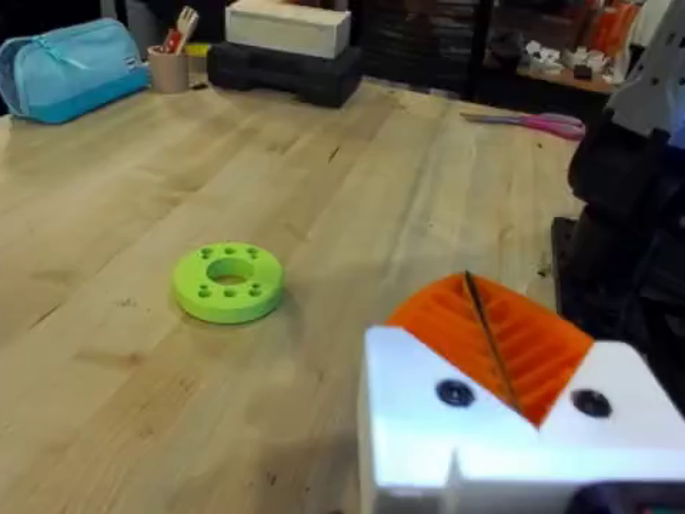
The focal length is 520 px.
[request] How far does the camera sit from the spot at pixel (356,437)?
A. 76.0 cm B. 33.0 cm C. 115.4 cm D. 50.1 cm
[reply] B. 33.0 cm
[request] How far is the spot at pixel (74,329) away from the spot at pixel (680,483)?
A. 20.9 cm B. 39.0 cm
[reply] B. 39.0 cm
[request] If you stretched a string from the spot at pixel (595,389) straight to the spot at pixel (423,69), how long would it be?
A. 355.3 cm B. 175.5 cm
[reply] B. 175.5 cm
